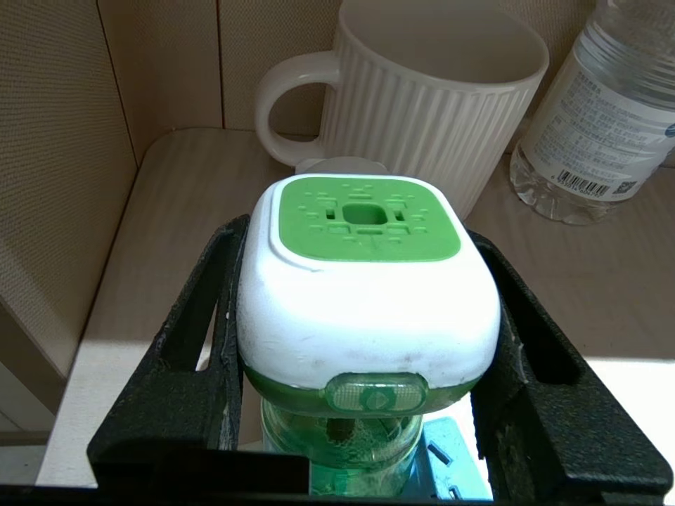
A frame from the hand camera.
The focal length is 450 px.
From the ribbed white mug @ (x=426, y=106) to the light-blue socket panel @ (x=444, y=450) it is 0.13 meters.
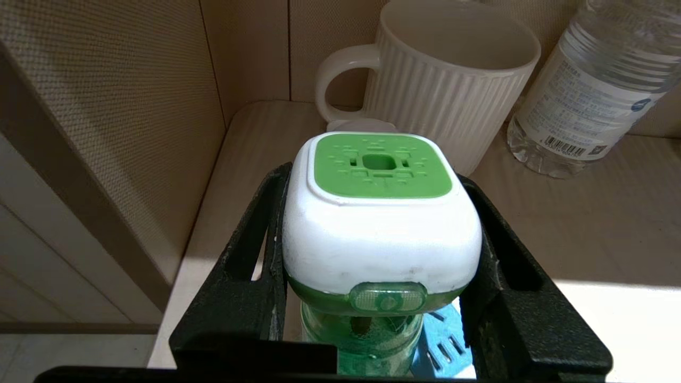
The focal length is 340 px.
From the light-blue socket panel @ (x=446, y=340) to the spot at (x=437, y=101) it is 0.12 meters.
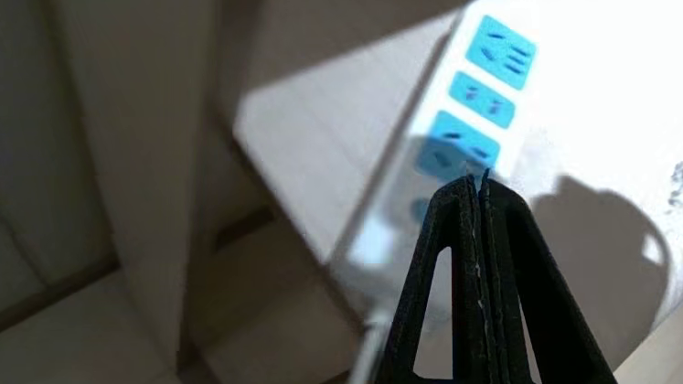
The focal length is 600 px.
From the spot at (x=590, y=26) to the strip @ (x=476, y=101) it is 0.14 meters.
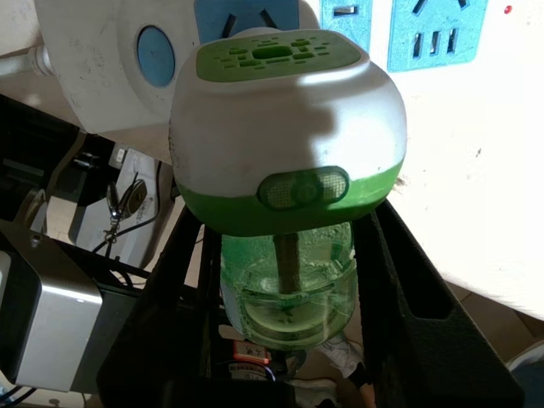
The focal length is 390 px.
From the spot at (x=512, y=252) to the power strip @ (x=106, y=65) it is 0.27 meters.
